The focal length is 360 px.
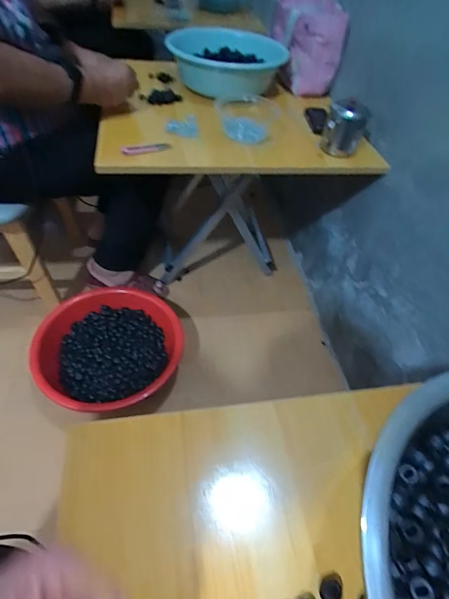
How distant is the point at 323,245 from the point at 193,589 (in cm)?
90.0

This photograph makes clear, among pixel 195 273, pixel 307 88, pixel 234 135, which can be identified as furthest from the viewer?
pixel 195 273

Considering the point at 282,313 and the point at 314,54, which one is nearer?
the point at 314,54

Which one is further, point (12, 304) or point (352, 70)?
point (12, 304)

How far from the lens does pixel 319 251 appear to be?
41.77 inches

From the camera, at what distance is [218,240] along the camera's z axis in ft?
4.16

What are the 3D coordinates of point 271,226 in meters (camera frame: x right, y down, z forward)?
(0.185, -0.288, 1.426)

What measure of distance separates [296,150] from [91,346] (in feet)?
2.21

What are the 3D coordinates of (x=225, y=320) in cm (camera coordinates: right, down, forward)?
(0.4, 6.2, 108.0)

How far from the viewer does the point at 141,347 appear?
915mm

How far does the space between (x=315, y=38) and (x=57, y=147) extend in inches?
24.93

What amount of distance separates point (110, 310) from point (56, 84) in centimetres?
52.5

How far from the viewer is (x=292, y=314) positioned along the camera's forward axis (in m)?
1.08

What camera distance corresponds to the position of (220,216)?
1012mm

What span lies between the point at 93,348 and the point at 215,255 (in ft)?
1.80

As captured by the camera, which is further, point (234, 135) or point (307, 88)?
point (307, 88)

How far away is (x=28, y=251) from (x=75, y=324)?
210mm

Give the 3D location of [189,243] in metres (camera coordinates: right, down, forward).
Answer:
(-0.105, -0.168, 1.078)

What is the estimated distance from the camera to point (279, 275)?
1169mm

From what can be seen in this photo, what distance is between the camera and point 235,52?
94.5 centimetres

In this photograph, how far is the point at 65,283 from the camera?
1106mm

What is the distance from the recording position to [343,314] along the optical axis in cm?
100.1

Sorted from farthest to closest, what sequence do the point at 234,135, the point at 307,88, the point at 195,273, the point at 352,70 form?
the point at 195,273 > the point at 307,88 > the point at 352,70 > the point at 234,135
